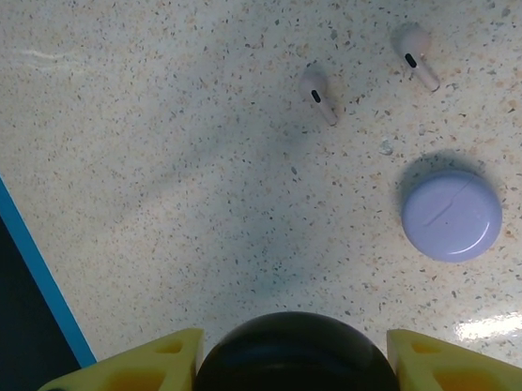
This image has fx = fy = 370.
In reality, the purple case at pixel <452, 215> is 0.048 meters wide.
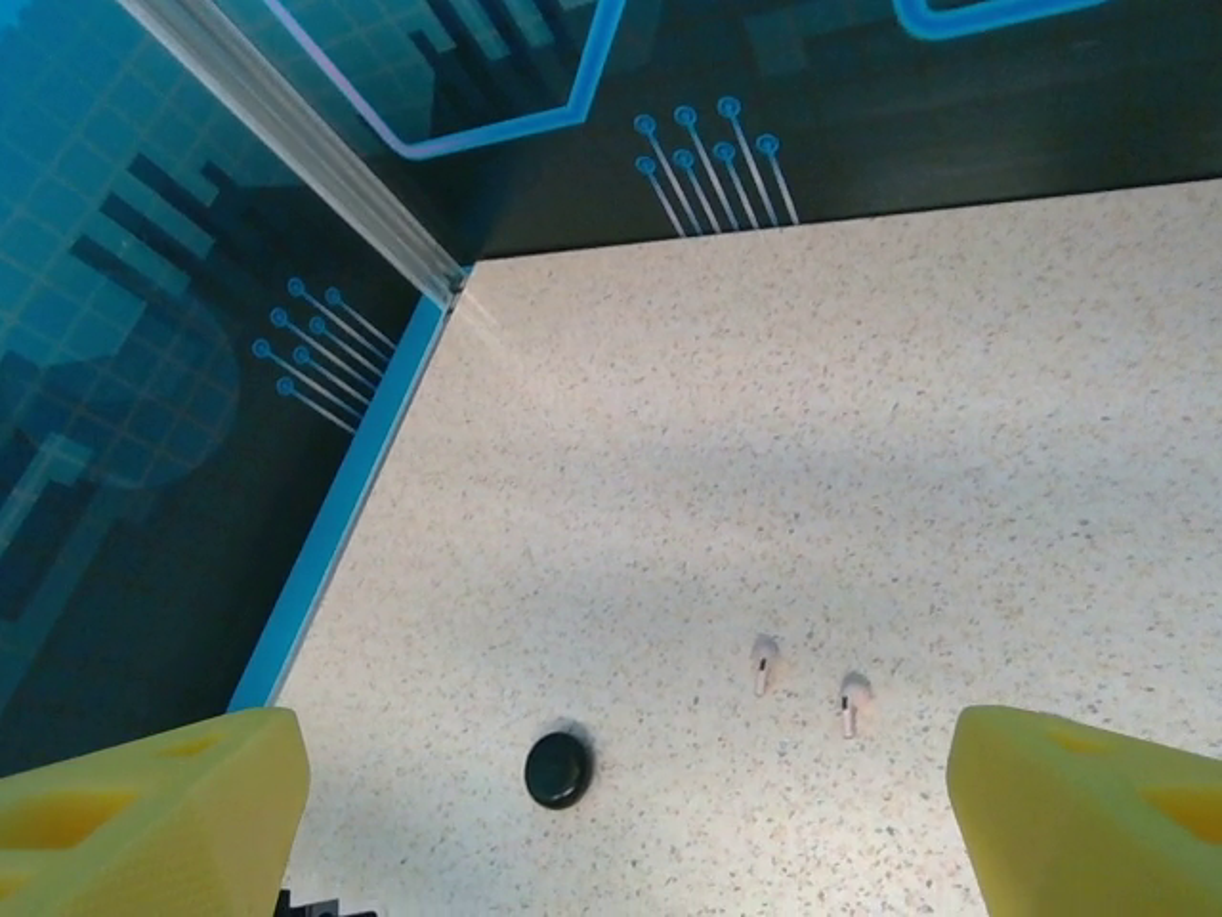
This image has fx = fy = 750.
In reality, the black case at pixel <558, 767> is 0.047 meters wide.
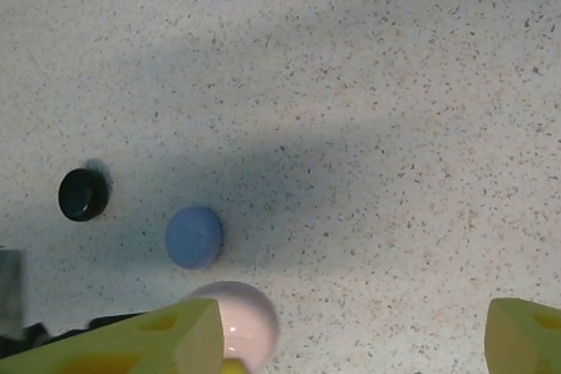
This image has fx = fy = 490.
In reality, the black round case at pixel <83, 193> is 0.047 meters wide.
